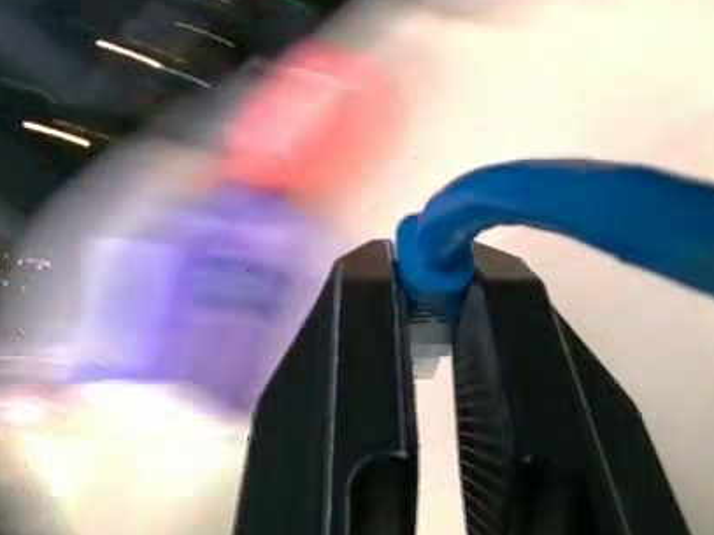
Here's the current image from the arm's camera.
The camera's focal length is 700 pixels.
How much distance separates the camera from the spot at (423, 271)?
~8.1cm

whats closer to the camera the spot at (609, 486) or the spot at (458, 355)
The spot at (609, 486)

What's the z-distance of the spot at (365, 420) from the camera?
~6.5cm

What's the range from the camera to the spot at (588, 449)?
~6.4cm

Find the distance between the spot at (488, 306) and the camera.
~7.7cm

